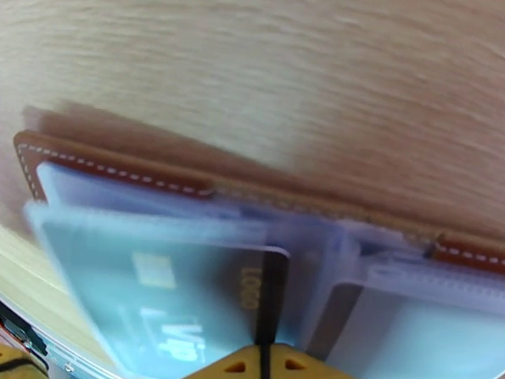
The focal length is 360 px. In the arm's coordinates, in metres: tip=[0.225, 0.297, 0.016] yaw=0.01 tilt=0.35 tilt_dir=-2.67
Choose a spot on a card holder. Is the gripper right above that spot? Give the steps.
Card holder: at (366, 315)
Spot straight below the gripper: (278, 331)
Offset right in the picture ≈ 0.021 m
Offset up in the picture ≈ 0.026 m
Picture right, in the arm's axes = (cos(yaw), sin(yaw)) = (cos(0.01), sin(0.01)) = (1.000, 0.010)
Picture up, in the arm's axes = (-sin(yaw), cos(yaw)) = (-0.010, 1.000)
Move = offset right × picture right + offset up × picture up = 0.021 × (1.000, 0.010) + 0.026 × (-0.010, 1.000) = (0.021, 0.026) m
New position = tip + move = (0.225, 0.297) + (0.021, 0.026) = (0.246, 0.323) m
Distance to move = √(0.021² + 0.026²) = 0.033 m
Lined up (within 0.02 m)? 0.033 ≥ 0.02, so no
